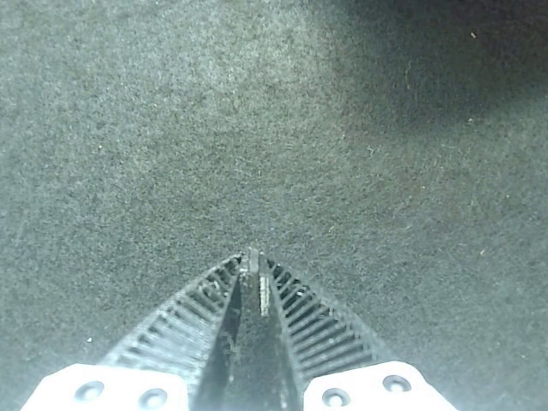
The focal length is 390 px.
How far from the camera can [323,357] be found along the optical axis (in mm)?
87

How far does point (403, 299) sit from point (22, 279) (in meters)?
0.145

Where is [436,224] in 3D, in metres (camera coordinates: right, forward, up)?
(0.060, 0.141, -0.009)

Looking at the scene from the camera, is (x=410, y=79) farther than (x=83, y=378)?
Yes

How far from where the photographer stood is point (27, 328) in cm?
15.1

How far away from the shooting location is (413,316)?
5.45 inches

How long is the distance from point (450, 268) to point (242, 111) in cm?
9.6

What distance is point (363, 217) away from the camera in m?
0.144

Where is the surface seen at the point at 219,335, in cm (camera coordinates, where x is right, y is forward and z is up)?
(-1.2, 9.6, -3.3)

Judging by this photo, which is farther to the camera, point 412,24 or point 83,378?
point 412,24

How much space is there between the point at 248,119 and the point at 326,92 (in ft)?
0.105

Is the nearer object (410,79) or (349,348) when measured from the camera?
(349,348)

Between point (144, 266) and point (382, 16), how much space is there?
133 millimetres

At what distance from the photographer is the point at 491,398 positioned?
0.435ft

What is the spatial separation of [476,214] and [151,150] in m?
0.124

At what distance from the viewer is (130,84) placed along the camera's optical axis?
0.158 m

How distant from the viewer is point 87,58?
16.1cm

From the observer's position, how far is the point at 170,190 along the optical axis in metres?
0.152

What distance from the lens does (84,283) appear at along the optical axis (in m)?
0.151

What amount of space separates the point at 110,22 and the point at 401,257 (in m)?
0.149

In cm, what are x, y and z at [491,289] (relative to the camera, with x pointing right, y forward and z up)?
(7.7, 13.7, -3.2)
